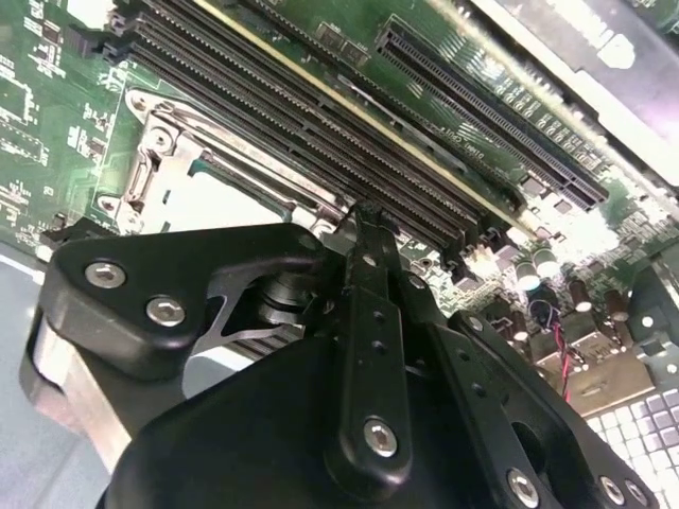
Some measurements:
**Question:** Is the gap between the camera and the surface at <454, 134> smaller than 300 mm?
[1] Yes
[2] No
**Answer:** 1

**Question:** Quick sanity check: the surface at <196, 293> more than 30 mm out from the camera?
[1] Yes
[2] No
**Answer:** 1

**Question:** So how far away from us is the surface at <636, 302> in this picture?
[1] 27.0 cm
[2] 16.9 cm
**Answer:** 2

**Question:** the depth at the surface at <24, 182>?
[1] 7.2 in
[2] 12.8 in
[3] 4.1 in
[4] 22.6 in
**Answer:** 1

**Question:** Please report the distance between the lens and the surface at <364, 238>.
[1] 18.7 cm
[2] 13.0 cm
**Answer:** 2

